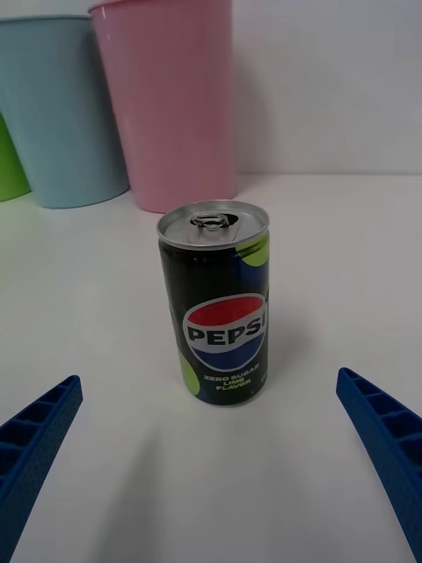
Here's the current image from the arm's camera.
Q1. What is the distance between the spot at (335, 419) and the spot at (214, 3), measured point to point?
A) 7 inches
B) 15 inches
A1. B

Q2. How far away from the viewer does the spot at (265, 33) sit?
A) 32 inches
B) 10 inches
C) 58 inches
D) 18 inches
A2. D

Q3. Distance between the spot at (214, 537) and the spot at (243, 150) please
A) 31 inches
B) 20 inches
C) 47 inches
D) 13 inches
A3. B

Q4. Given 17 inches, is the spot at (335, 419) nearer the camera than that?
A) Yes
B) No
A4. A

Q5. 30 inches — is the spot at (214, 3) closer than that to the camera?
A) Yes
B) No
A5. A

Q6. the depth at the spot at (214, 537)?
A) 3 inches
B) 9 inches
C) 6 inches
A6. C

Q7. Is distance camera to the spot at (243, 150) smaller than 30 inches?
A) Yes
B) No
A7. A

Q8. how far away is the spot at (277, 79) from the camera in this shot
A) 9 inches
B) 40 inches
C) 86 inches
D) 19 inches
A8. D

